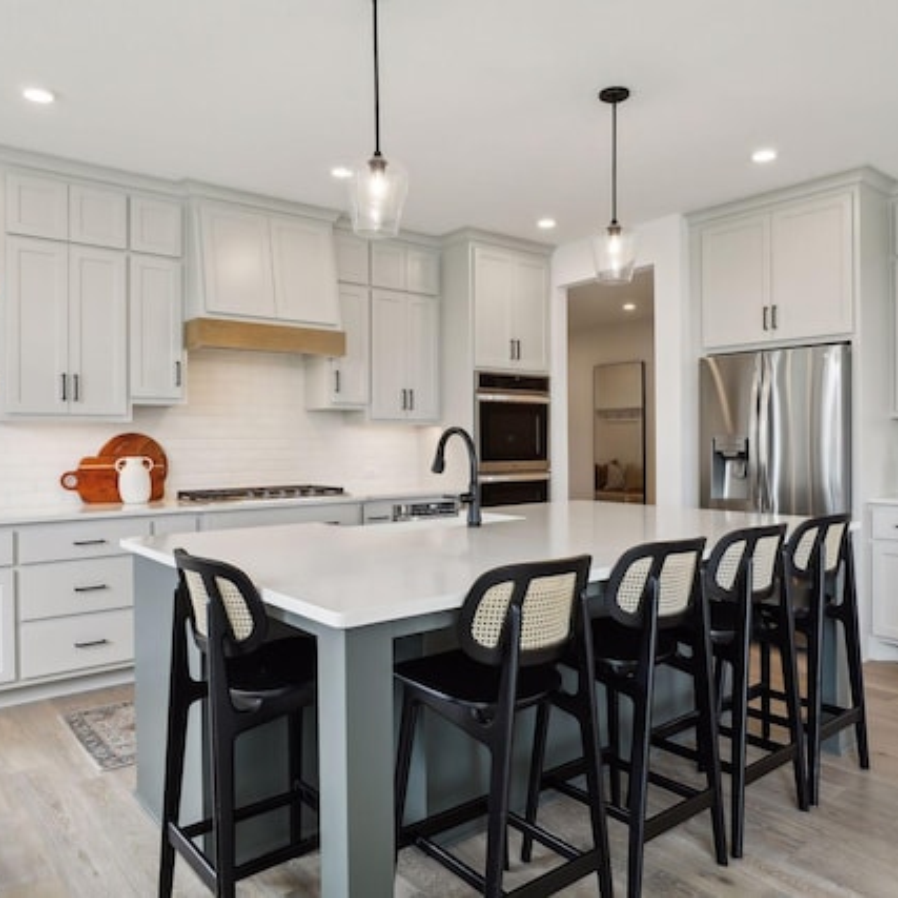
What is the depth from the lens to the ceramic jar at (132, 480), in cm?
423.8
